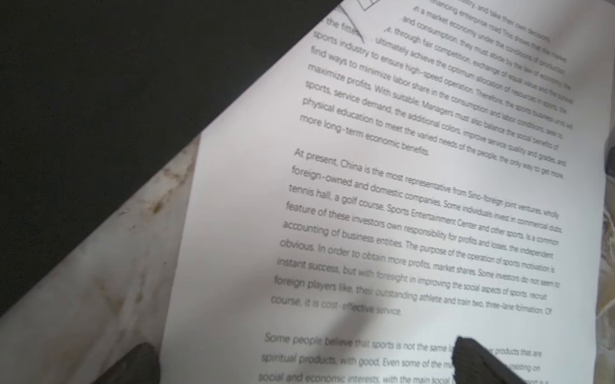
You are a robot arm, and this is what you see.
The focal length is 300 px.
the spot at pixel [391, 145] range from camera:
125 mm
distance camera to the spot at pixel [46, 379]:
86 mm
the spot at pixel [374, 113] z-depth:
122 mm
range to the spot at pixel [1, 379]:
83 mm
closer one (the spot at pixel [78, 343], the spot at pixel [572, 320]):
The spot at pixel [78, 343]
the spot at pixel [302, 27] depth value:
113 mm
